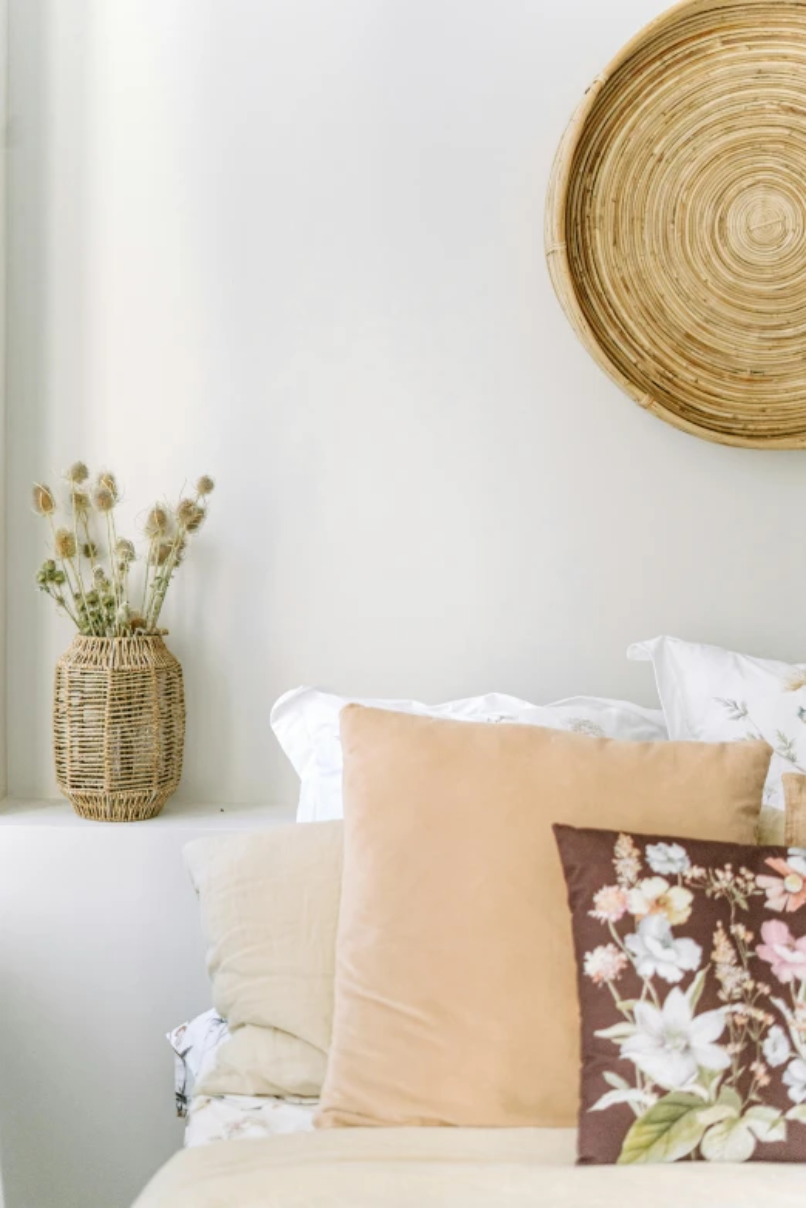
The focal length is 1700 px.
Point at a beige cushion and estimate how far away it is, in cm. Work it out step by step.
Pixel: (488, 906)
Edge pixels: (352, 1122), (590, 739)
Size in the image = √((590 − 352)² + (1122 − 739)²) = 451 px
Physical size ≈ 50.7 cm
Depth = focal length × physical size ÷ size in the image = 1700 × 50.7 ÷ 451 = 191.1 cm
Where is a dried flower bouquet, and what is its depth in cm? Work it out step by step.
Pixel: (113, 556)
Edge pixels: (71, 619), (203, 475)
Size in the image = √((203 − 71)² + (619 − 475)²) = 195 px
Physical size ≈ 27.4 cm
Depth = focal length × physical size ÷ size in the image = 1700 × 27.4 ÷ 195 = 238.9 cm
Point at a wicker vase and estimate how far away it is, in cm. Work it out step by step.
Pixel: (118, 727)
Edge pixels: (118, 821), (119, 637)
Size in the image = √((119 − 118)² + (821 − 637)²) = 184 px
Physical size ≈ 25.2 cm
Depth = focal length × physical size ÷ size in the image = 1700 × 25.2 ÷ 184 = 232.8 cm
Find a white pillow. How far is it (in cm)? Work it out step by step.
Pixel: (325, 741)
Edge pixels: (281, 744), (658, 710)
Size in the image = √((658 − 281)² + (744 − 710)²) = 379 px
Physical size ≈ 51.2 cm
Depth = focal length × physical size ÷ size in the image = 1700 × 51.2 ÷ 379 = 229.7 cm
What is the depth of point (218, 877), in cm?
208.8
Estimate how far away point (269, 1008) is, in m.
2.006
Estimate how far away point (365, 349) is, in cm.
247.2
